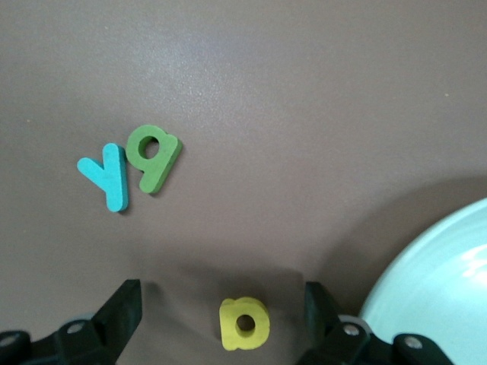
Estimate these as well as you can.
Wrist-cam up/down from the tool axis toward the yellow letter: down
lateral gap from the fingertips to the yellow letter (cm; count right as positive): 0.6
